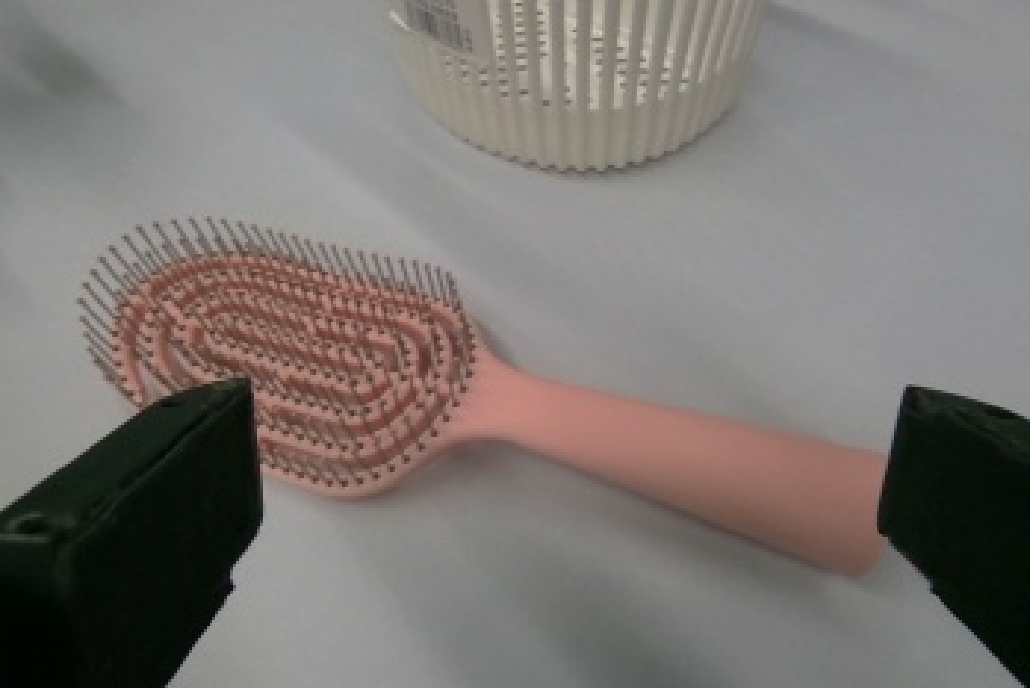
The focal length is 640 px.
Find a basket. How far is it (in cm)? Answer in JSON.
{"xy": [579, 84], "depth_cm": 20.4}
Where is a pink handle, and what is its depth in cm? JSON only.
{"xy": [783, 488], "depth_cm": 15.0}
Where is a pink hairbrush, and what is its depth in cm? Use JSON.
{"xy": [219, 299], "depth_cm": 20.8}
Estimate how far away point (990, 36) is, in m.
0.261
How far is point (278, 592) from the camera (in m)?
0.171
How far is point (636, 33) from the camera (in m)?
0.191
